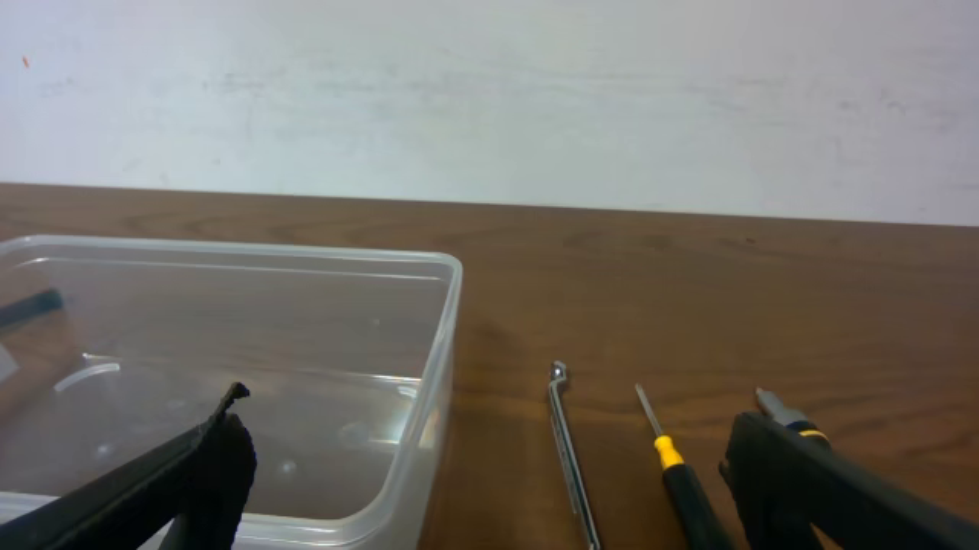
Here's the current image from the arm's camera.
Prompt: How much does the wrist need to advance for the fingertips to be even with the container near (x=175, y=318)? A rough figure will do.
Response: 0.24 m

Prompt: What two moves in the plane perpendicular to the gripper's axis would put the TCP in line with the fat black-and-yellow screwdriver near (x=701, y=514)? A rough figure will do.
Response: 0.11 m right, 0.14 m down

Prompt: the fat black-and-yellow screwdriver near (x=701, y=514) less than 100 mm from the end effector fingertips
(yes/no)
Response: no

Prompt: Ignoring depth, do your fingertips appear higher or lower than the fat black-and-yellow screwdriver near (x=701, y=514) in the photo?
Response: higher

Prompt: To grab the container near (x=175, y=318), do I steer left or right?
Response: left

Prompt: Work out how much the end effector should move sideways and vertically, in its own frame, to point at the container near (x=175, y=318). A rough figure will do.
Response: 0.23 m left, 0.11 m down

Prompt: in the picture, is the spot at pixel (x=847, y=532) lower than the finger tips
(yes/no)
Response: yes

